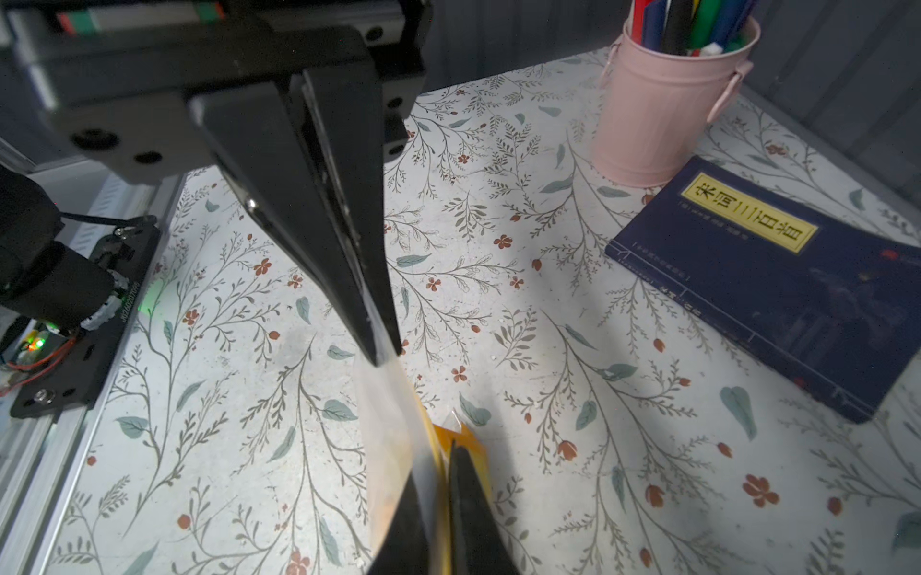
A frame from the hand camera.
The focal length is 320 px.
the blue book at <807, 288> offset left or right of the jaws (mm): 256 right
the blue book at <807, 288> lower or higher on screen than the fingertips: higher
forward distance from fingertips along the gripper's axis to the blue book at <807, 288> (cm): 14.3
